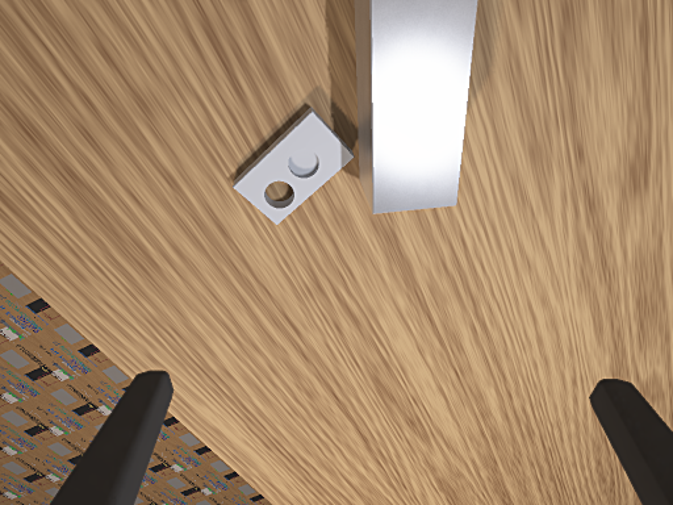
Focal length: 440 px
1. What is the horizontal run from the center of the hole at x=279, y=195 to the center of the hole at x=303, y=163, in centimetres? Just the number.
3.0
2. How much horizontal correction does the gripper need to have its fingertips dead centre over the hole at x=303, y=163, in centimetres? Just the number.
3.1
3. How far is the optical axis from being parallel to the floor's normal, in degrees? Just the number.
33
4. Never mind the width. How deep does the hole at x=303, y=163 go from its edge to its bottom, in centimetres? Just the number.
0.5
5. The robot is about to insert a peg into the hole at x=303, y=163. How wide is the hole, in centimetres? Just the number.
2.2
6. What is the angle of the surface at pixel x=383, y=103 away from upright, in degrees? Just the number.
90
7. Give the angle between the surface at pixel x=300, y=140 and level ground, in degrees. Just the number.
0
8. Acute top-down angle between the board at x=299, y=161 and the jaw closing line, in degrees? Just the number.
43
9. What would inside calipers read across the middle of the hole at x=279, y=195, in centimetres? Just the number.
2.2
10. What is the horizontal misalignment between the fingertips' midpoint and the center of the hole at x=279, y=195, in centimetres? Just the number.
6.0
